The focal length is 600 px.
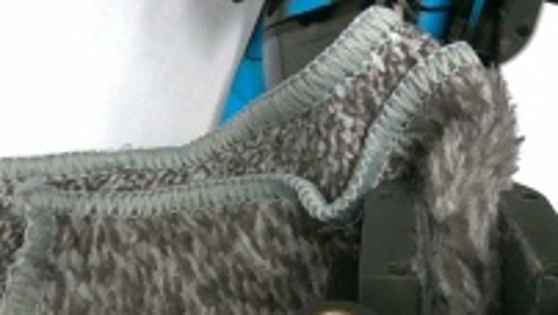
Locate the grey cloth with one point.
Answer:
(172, 258)

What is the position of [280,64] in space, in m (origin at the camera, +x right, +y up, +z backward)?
(0.001, 0.023, -0.153)

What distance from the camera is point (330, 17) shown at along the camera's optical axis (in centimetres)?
14.5

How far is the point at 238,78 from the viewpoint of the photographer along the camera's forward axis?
0.176m

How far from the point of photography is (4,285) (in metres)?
0.137

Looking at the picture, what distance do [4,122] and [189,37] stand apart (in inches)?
2.10

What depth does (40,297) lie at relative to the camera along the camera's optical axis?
0.137 m

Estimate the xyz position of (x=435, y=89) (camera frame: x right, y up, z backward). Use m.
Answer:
(0.028, 0.012, -0.106)

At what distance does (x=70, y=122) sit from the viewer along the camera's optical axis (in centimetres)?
17.4

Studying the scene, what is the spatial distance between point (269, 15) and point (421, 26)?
45mm

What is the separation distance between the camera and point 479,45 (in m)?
0.138

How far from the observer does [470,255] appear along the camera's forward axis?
8.5cm

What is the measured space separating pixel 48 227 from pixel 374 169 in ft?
0.251

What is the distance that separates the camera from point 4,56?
180mm
